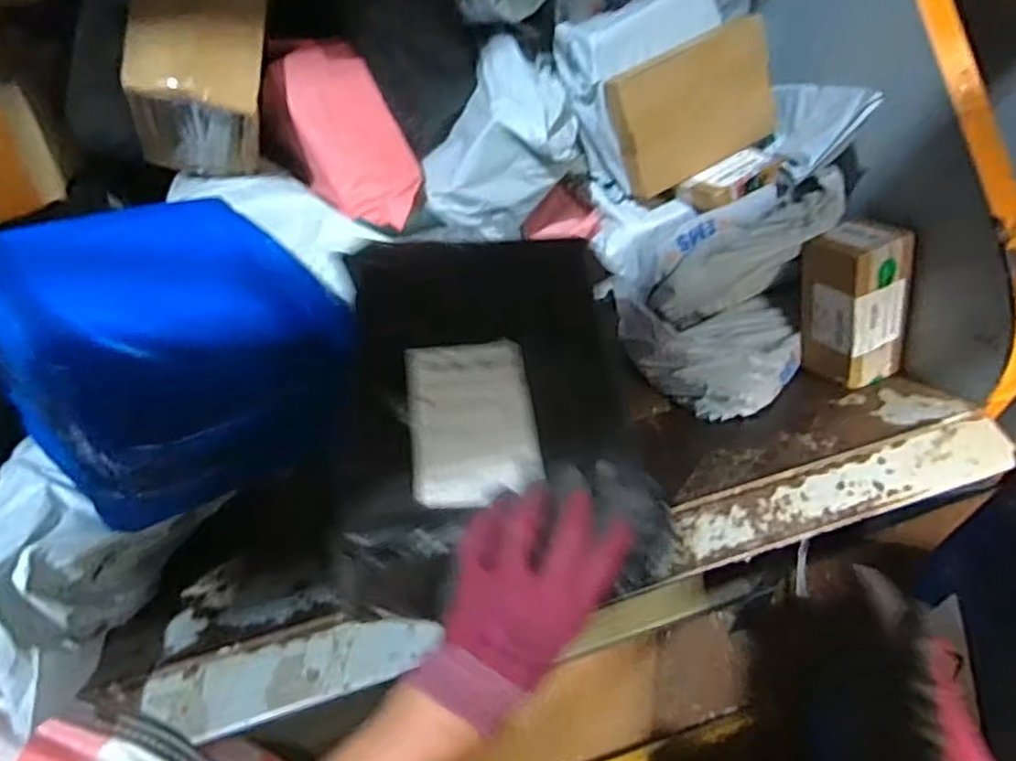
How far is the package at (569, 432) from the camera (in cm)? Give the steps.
Edge pixels: (438, 243), (438, 620)
Actual size ≈ 26.7 cm
Size in the image = 620 - 243 = 377 px
Focal length ≈ 700 px
Depth = focal length · actual size / size in the image = 700 · 26.7 / 377 = 49.6 cm
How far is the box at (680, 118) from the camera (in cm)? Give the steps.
Edge pixels: (618, 144), (768, 68)
Actual size ≈ 19.8 cm
Size in the image = √((768 - 618)² + (144 - 68)²) = 168 px
Depth = focal length · actual size / size in the image = 700 · 19.8 / 168 = 82.5 cm
